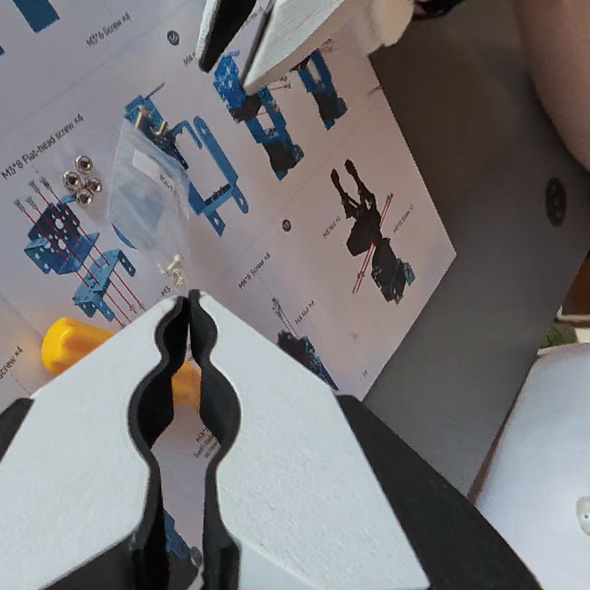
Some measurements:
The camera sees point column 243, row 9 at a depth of 18.9 cm.
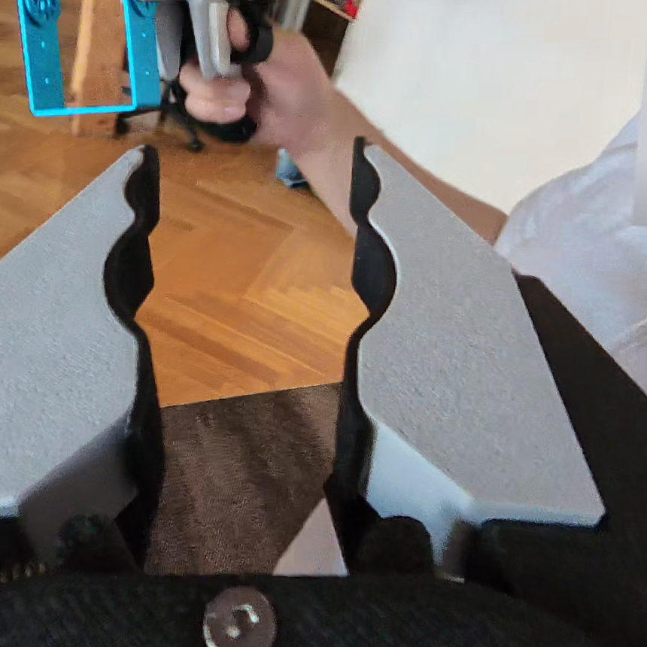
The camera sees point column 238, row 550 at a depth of 153.3 cm.
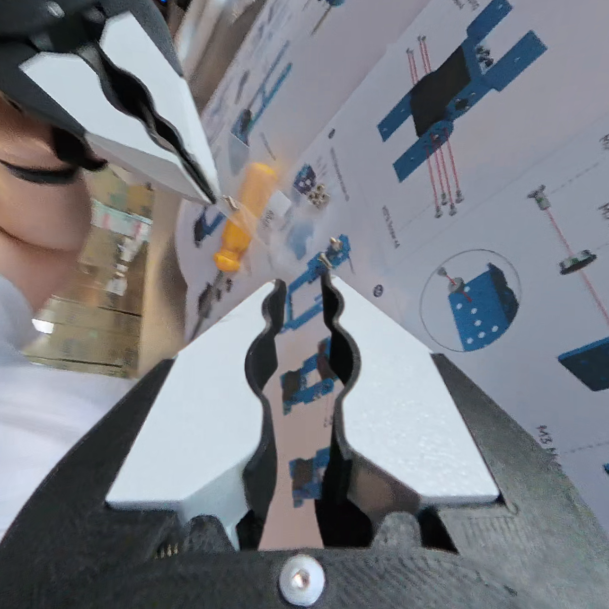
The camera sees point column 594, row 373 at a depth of 8.9 cm.
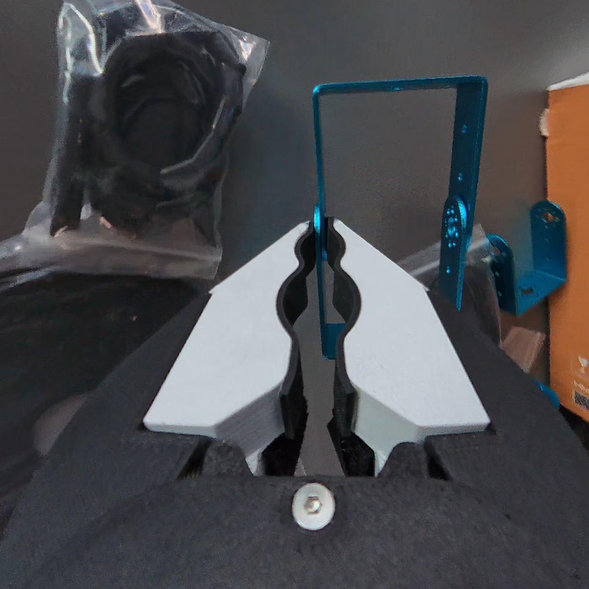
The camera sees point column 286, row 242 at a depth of 11.6 cm.
